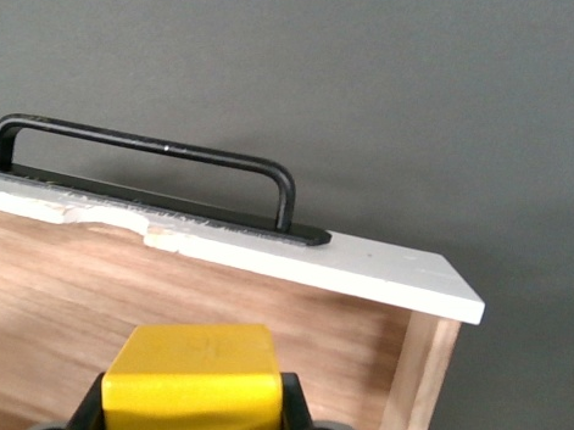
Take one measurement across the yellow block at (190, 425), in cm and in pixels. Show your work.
Physical size ≈ 4.7 cm
Edges: (106, 425), (279, 425)
Apparent size = 279 - 106 = 173 px
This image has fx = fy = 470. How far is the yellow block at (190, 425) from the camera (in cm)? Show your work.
Distance from the camera = focal length × physical size / apparent size = 470 × 4.7 / 173 = 12.8 cm
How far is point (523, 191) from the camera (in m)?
0.333
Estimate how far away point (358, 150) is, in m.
0.350
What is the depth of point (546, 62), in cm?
31.1
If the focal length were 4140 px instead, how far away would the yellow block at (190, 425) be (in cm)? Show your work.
Distance from the camera = focal length × physical size / apparent size = 4140 × 4.7 / 173 = 112.5 cm
